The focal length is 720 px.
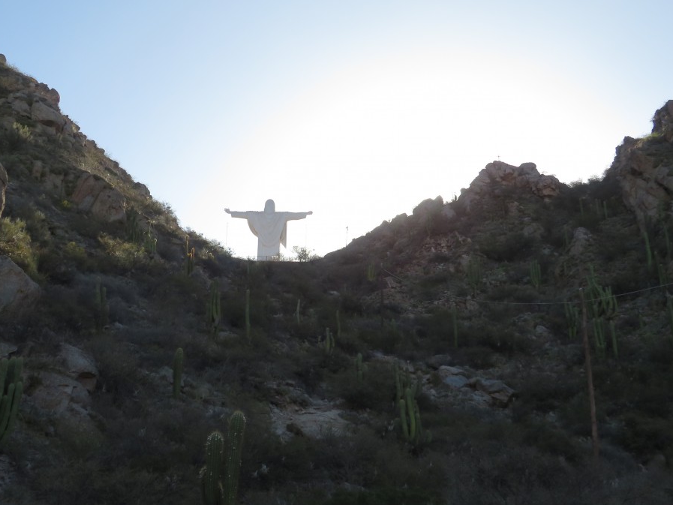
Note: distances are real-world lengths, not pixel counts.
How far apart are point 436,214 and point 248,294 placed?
50.4ft

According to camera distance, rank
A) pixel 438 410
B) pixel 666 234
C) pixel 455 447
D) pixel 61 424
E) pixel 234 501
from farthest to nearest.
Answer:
1. pixel 666 234
2. pixel 438 410
3. pixel 455 447
4. pixel 61 424
5. pixel 234 501

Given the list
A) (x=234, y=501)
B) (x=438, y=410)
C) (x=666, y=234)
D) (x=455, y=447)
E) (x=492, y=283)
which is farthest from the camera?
(x=492, y=283)

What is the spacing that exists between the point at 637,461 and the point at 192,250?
1464cm

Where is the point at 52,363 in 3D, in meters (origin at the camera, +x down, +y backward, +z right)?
(1.79, -11.41, -4.58)

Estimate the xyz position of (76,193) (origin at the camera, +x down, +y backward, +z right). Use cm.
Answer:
(-201, -2393, -880)

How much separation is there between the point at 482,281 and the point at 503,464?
18160 millimetres

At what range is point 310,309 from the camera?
999 inches

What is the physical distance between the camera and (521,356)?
21469 mm

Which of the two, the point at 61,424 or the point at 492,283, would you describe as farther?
the point at 492,283

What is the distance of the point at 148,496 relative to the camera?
24.2 ft

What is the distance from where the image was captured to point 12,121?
25.9m

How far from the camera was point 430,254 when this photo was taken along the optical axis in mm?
31331

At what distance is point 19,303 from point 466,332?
14.3 m

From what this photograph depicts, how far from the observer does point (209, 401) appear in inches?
530

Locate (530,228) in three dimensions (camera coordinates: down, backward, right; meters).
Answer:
(-1.01, -30.56, 8.12)

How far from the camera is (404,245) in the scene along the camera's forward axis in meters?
32.8

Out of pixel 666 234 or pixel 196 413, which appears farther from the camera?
pixel 666 234

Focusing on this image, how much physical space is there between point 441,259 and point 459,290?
322 centimetres

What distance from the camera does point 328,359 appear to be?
19284 mm

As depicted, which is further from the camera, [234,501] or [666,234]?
[666,234]

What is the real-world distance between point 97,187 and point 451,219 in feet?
52.3

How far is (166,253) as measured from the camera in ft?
80.8
